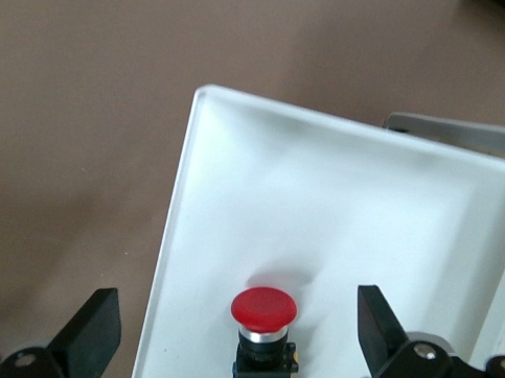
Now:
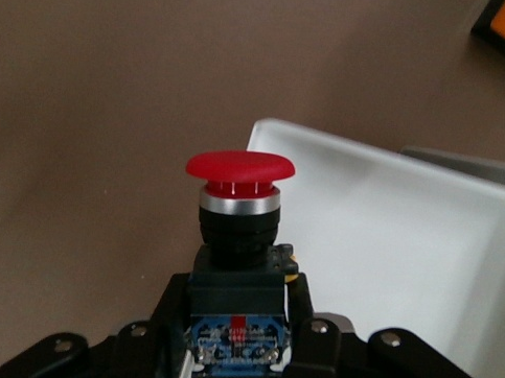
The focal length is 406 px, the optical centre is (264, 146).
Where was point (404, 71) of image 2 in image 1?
[390, 30]
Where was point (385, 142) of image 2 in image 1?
[371, 107]
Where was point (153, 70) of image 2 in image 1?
[123, 41]
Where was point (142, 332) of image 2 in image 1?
on the gripper
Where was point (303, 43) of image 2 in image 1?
[279, 4]
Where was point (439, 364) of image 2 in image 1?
on the gripper
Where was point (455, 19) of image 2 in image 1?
out of view
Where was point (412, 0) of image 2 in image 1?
out of view
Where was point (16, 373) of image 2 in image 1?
on the gripper
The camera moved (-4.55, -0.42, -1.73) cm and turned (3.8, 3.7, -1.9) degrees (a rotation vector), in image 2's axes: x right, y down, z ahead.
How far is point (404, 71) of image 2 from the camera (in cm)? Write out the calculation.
Same point in image 1: (390, 30)
Lens distortion: small
With the camera's turn undone = (390, 30) rotated by (-3.8, -3.7, 1.9) degrees = (363, 64)
Shift in x = 363 - 404 = -41 px
Pixels from centre = 363 - 264 = 99 px
Depth = (focal length * move right - pixels from centre * move ahead) / shift = (406 * (-4.55) - 99 * (-1.73)) / (-41) = (-1847.3 - (-171.27)) / (-41) = -1676.03 / (-41) = 40.9 cm
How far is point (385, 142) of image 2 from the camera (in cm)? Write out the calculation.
Same point in image 1: (371, 107)
Lens distortion: small
With the camera's turn undone = (371, 107) rotated by (-3.8, -3.7, 1.9) degrees = (344, 137)
Shift in x = 344 - 385 = -41 px
Pixels from centre = 344 - 264 = 80 px
Depth = (focal length * move right - pixels from centre * move ahead) / shift = (406 * (-4.55) - 80 * (-1.73)) / (-41) = (-1847.3 - (-138.4)) / (-41) = -1708.9 / (-41) = 41.7 cm
